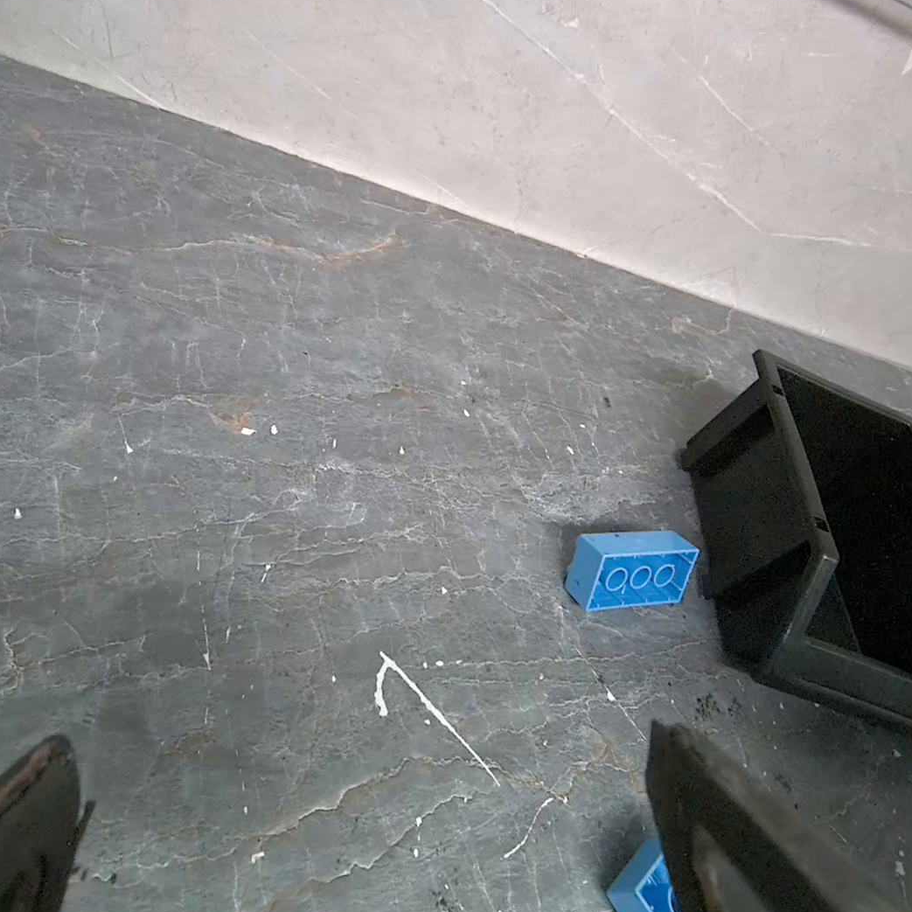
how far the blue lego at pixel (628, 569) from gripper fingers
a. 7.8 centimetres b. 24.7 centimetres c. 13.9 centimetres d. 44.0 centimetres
b. 24.7 centimetres
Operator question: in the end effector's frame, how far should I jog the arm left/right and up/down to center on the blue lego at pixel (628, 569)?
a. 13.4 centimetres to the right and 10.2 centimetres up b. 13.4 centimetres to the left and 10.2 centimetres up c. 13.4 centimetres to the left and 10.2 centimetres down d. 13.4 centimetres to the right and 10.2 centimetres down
d. 13.4 centimetres to the right and 10.2 centimetres down
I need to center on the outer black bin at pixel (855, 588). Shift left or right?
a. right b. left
a. right
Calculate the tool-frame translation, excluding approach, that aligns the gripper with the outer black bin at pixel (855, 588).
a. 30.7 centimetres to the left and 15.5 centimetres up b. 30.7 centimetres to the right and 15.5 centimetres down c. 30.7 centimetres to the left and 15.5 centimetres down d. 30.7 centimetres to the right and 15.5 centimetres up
b. 30.7 centimetres to the right and 15.5 centimetres down
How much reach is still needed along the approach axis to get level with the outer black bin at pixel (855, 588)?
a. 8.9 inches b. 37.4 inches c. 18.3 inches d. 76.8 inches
a. 8.9 inches
